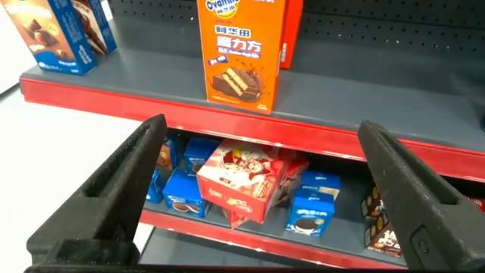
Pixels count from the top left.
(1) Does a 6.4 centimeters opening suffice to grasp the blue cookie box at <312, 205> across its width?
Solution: nope
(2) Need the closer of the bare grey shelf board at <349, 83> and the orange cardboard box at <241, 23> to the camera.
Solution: That's the orange cardboard box.
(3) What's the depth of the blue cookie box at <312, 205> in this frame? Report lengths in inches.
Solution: It's about 23.1 inches away.
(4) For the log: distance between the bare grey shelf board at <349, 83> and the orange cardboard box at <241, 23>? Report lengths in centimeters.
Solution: Close to 24.5 centimeters.
